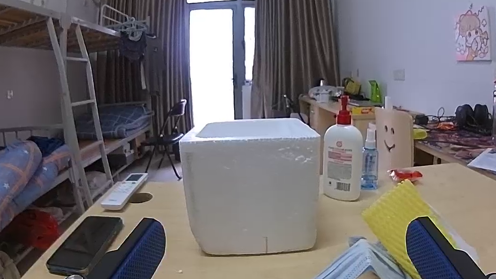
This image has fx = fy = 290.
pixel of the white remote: x=125, y=191
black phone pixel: x=86, y=244
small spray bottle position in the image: x=370, y=160
